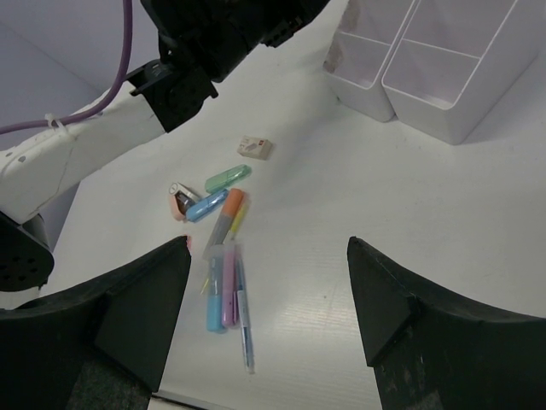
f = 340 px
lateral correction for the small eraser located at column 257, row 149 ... 3 cm to the left
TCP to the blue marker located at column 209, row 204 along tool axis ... 26 cm
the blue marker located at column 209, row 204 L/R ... left
